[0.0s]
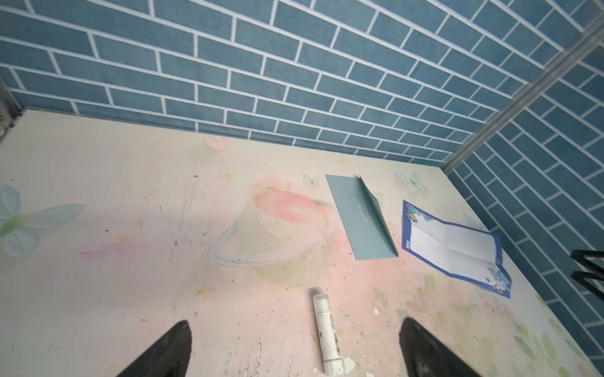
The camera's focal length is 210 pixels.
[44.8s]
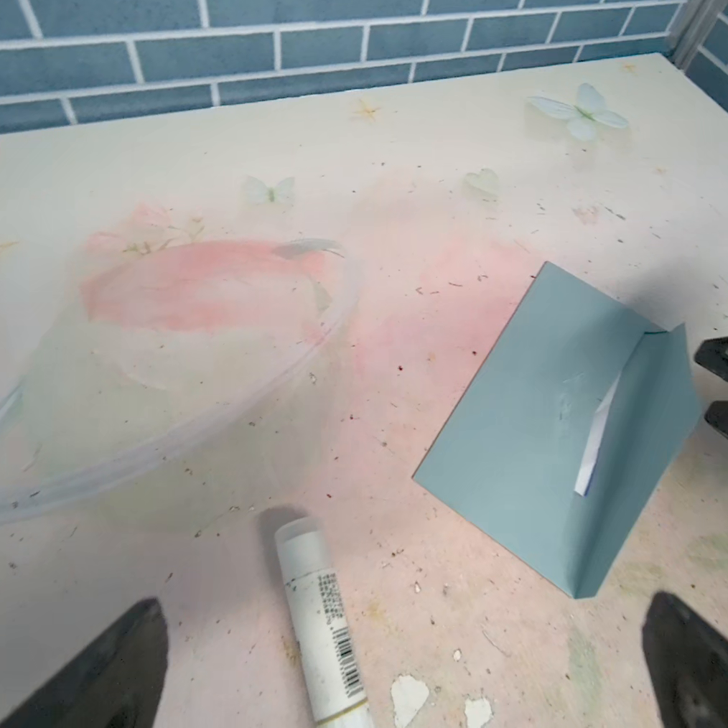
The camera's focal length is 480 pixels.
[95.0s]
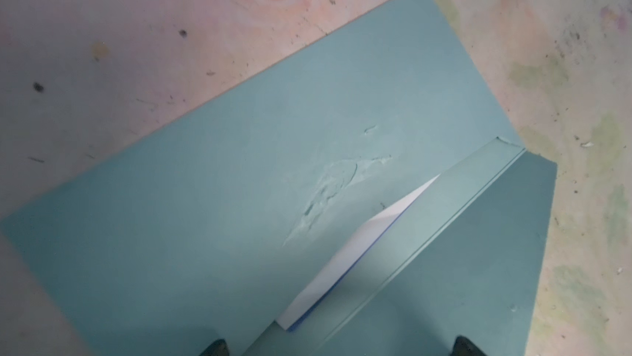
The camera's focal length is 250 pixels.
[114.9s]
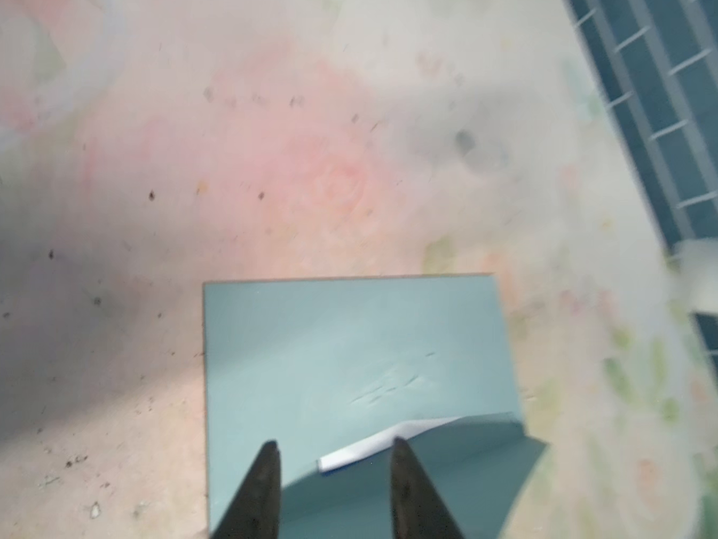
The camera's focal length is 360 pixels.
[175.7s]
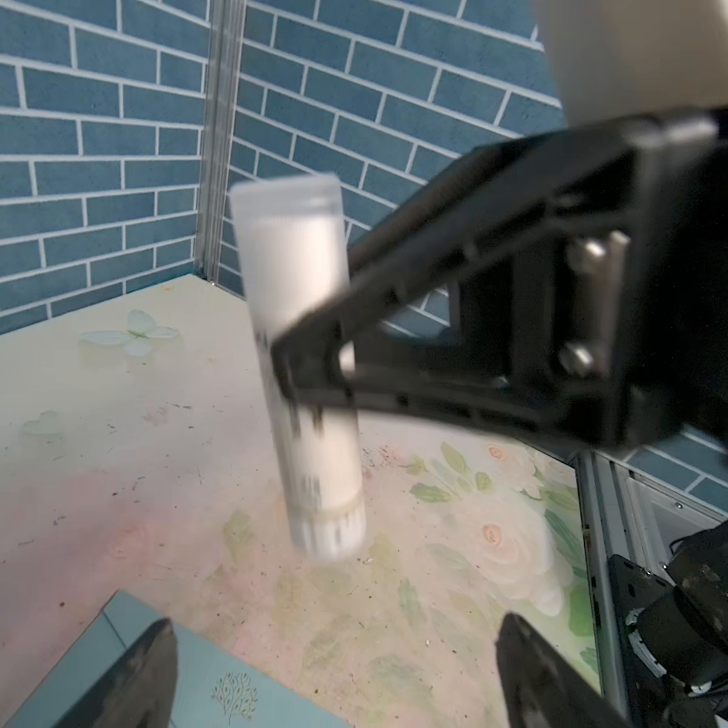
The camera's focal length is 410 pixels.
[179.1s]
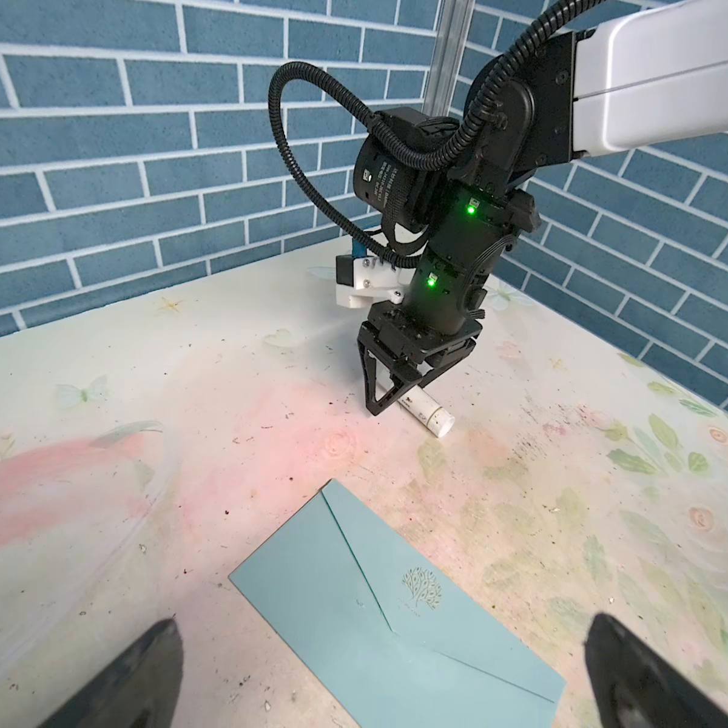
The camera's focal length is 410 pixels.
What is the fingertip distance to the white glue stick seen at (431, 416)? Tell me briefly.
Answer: My estimate: 33.2 centimeters.
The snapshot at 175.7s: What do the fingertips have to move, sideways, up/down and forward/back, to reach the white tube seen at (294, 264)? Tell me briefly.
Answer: Move the gripper 0.8 centimeters to the left, 7.2 centimeters up and 3.1 centimeters forward.
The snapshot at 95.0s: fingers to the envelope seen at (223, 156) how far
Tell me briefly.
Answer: The fingertips are 8.9 centimeters from the envelope seen at (223, 156).
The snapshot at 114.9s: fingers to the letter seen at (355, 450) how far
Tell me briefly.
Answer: Looks like 12.1 centimeters.
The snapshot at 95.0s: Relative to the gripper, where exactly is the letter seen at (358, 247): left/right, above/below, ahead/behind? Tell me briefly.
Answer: 1.1 centimeters to the right, 1.7 centimeters up and 3.7 centimeters forward to get there.
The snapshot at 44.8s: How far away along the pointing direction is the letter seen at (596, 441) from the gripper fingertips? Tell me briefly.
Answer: Roughly 20.4 centimeters.
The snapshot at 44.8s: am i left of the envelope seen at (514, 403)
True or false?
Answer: true
